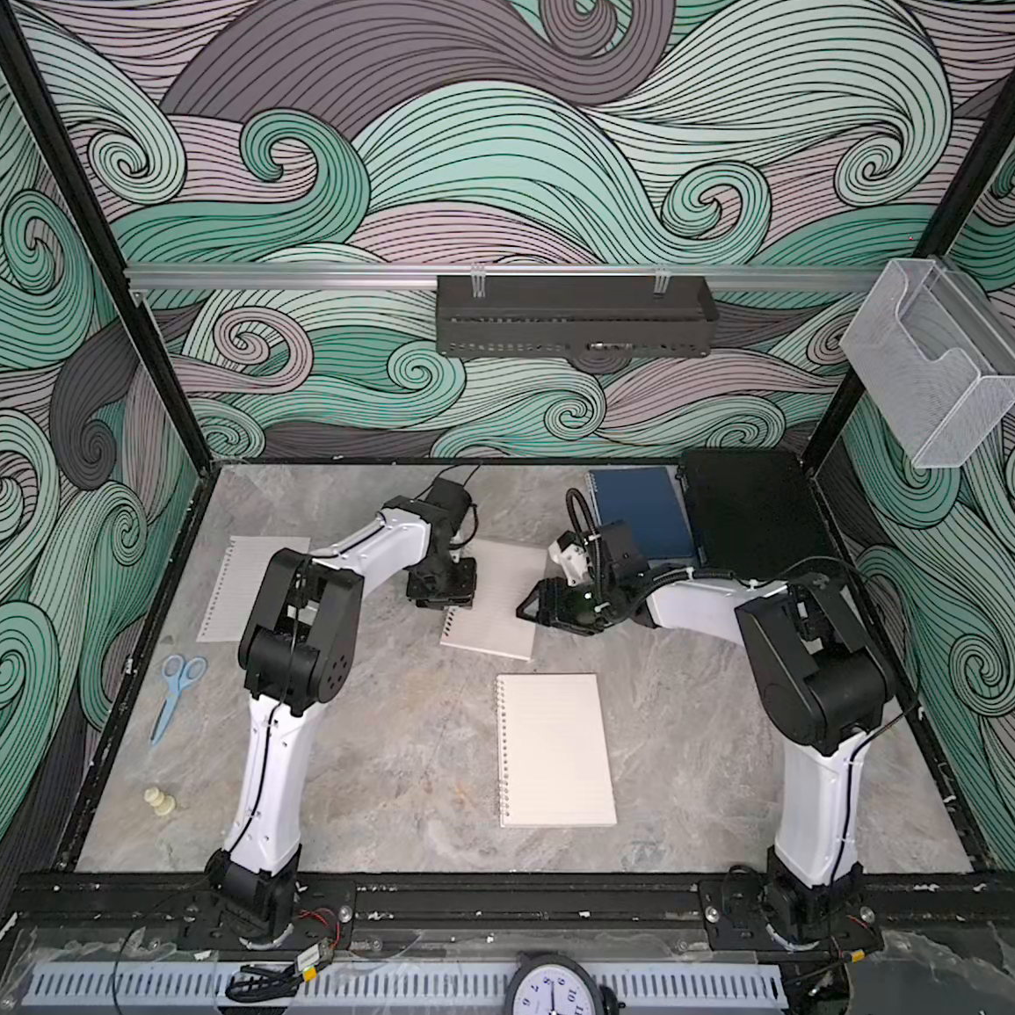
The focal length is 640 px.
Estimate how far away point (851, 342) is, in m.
1.00
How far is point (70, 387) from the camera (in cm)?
88.1
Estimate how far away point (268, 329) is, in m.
1.06
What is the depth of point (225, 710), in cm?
91.6
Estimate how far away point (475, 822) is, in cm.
81.8
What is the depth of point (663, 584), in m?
0.72
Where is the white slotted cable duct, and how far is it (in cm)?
(46, 984), 71.0 cm
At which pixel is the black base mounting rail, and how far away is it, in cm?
(108, 901), 76.2 cm
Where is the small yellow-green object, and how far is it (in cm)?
(163, 804), 80.6 cm
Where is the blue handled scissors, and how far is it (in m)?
(180, 672), 0.944 m
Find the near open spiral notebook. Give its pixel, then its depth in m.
(553, 770), 0.851 m
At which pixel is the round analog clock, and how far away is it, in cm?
(552, 1000), 67.6 cm
